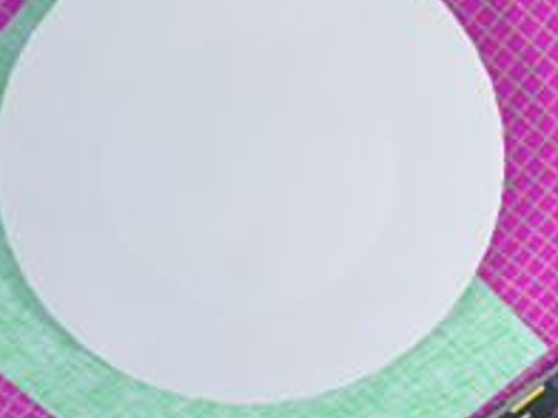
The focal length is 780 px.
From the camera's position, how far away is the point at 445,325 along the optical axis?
0.448 meters

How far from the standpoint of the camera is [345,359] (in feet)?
1.426

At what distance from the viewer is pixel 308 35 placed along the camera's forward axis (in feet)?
1.241

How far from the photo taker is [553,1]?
384mm

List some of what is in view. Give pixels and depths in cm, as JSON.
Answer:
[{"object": "plate", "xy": [249, 160], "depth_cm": 40.1}]
